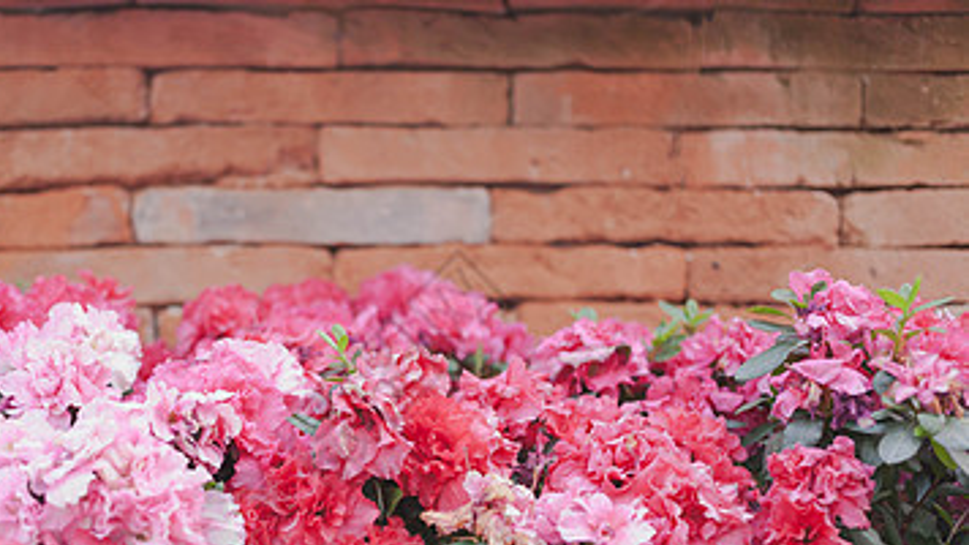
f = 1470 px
distance from camera to the green leaf at [768, 361]? [centimetres] 76.0 cm.
How much distance separates the camera from pixel [183, 510]? [centimetres] 64.4 cm.
Estimate the distance that separates the green leaf at [768, 361] and pixel [61, 107]. [centimetres] 52.9 cm.
Please tell me the depth of pixel [537, 17] as seen from the camera. [centimetres] 102.7 cm.
What's the range from the camera to pixel [61, 107]? [centimetres] 102.7 cm.
What's the spatial distance between pixel [537, 17] and pixel [183, 510]? [centimetres] 53.6 cm.
depth of pixel [641, 306]
[centimetres] 106.4 cm.
